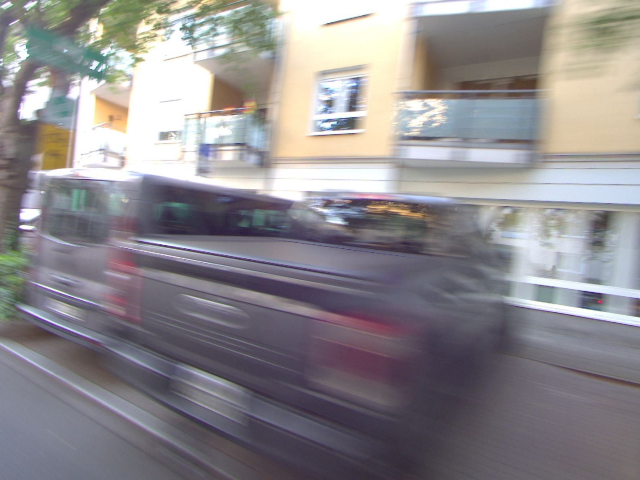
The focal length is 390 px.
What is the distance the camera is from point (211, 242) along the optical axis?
2933mm

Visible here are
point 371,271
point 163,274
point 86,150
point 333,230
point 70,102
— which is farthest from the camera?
point 86,150

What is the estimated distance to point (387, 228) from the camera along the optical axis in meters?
3.47

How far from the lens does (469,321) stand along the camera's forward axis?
10.1 feet

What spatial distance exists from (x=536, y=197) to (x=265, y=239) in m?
6.21

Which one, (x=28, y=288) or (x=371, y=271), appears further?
(x=28, y=288)

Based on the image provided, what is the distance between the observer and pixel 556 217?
7797mm

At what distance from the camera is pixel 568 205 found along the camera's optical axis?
752 cm

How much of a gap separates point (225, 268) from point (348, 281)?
25.8 inches

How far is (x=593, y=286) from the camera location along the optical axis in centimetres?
722

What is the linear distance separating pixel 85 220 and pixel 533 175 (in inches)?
298

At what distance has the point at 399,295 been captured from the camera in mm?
1924

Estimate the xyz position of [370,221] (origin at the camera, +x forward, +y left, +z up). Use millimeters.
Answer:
(4118, -526, 180)

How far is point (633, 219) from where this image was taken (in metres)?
6.98

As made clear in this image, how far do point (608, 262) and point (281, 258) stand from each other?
735 centimetres

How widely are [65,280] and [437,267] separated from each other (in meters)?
3.45

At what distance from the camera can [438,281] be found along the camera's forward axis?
2.48 m

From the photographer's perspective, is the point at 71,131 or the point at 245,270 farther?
the point at 71,131

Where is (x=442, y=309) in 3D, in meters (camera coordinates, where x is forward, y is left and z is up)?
(2.40, -0.75, -0.41)

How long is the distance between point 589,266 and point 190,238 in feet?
24.0

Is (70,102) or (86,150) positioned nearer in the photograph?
(70,102)

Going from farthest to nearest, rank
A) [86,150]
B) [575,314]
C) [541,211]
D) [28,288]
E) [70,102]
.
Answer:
1. [86,150]
2. [541,211]
3. [575,314]
4. [70,102]
5. [28,288]

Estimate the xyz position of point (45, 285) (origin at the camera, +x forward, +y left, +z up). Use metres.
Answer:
(4.03, 2.84, -0.45)
